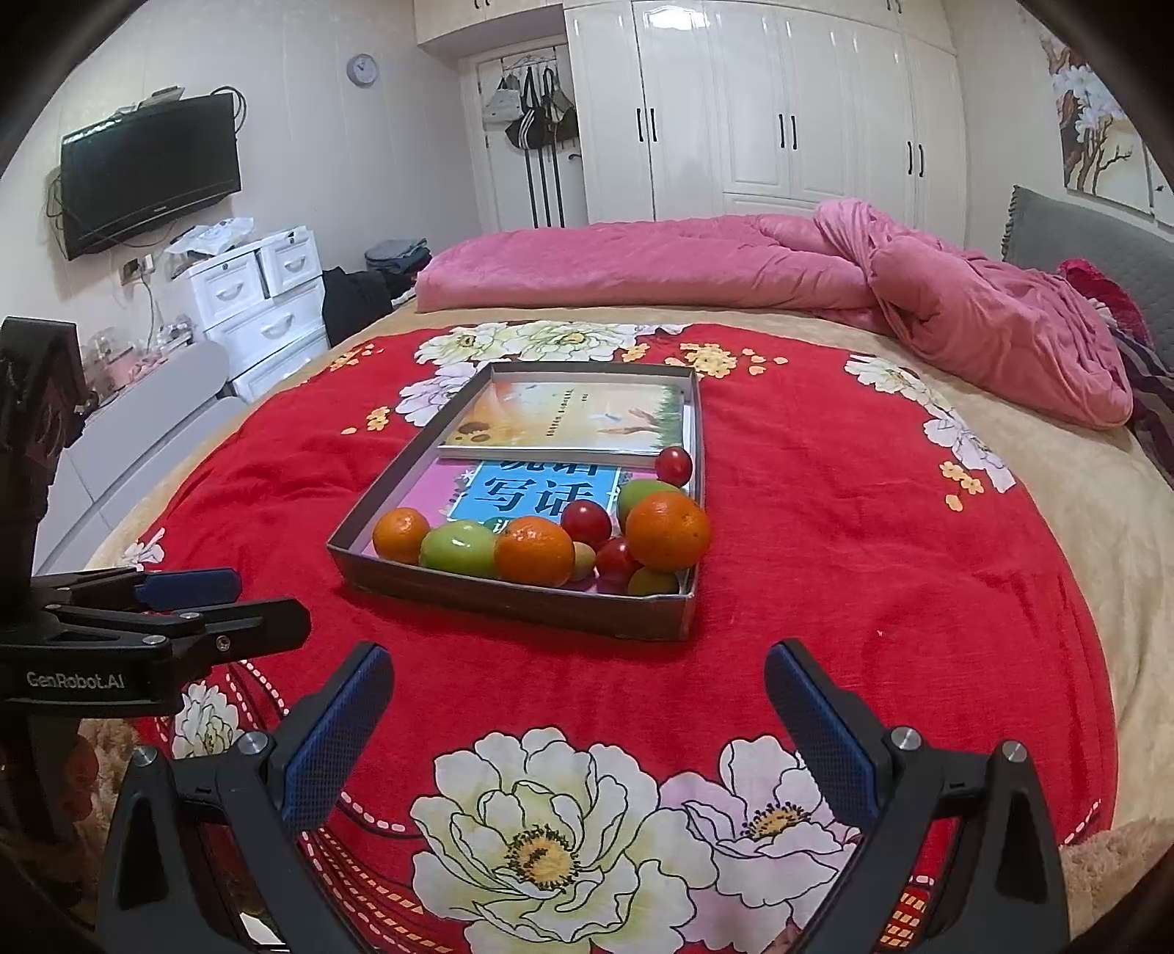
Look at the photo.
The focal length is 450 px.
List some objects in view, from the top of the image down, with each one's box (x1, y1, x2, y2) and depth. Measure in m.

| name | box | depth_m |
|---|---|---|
| white drawer cabinet | [158, 227, 325, 401] | 1.096 |
| gray shallow box | [327, 362, 704, 641] | 0.217 |
| red round fruit | [655, 446, 693, 487] | 0.312 |
| green fruit | [617, 479, 683, 531] | 0.263 |
| orange fruit | [625, 492, 711, 573] | 0.209 |
| red round fruit | [561, 500, 613, 550] | 0.264 |
| orange fruit | [373, 508, 431, 565] | 0.262 |
| orange fruit | [495, 516, 575, 587] | 0.225 |
| green fruit | [420, 520, 497, 578] | 0.240 |
| red round fruit | [596, 537, 641, 586] | 0.240 |
| green fruit | [571, 542, 596, 582] | 0.250 |
| green fruit | [627, 568, 679, 597] | 0.227 |

